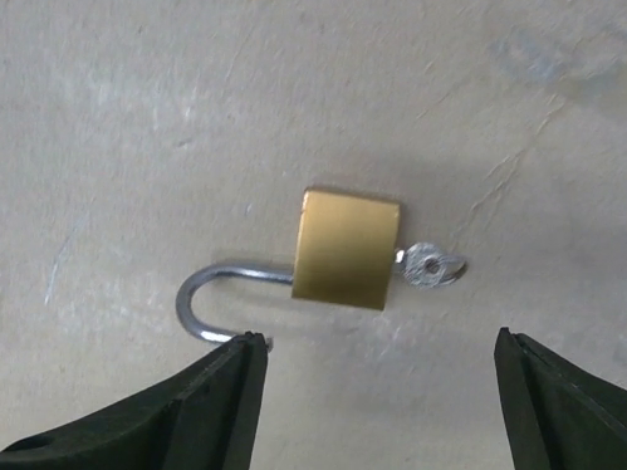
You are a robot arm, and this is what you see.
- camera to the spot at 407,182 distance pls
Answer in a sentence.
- It's about 18.0 cm away.
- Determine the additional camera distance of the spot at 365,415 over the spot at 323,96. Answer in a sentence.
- I'd say 2.8 cm.
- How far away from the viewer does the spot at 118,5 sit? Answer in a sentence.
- The camera is 17.4 cm from the spot at 118,5.
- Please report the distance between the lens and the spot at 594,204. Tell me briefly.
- Depth: 17.7 cm.
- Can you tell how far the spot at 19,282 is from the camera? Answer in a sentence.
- Its depth is about 19.9 cm.
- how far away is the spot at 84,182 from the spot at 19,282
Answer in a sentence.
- It comes to 4.3 cm.
